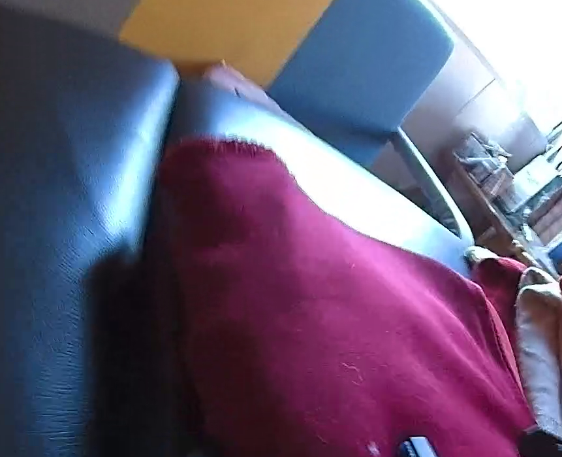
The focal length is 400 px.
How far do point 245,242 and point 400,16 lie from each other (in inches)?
40.40

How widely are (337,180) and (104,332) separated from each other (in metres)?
0.338

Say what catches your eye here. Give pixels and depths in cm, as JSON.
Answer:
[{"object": "chair", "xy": [253, 12], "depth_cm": 84.4}]

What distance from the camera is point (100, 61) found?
0.322 metres

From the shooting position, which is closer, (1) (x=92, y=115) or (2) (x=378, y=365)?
(2) (x=378, y=365)

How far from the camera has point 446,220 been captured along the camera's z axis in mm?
842

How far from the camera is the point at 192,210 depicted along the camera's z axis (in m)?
0.154

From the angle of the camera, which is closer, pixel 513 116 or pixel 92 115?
pixel 92 115

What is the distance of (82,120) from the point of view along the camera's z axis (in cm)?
24.2

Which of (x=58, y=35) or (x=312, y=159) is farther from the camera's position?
(x=312, y=159)

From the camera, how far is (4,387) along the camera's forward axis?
10.5 cm

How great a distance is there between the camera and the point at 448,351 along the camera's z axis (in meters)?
0.162

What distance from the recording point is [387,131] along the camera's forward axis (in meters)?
1.092

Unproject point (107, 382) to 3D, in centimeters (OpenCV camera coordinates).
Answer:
(-6.6, 5.3, 13.2)

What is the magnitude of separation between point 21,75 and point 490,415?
36.8cm

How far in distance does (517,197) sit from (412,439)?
1.528 meters

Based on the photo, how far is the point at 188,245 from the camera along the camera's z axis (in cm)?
14.5

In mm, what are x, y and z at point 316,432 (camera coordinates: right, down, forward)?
(9, 53, 95)
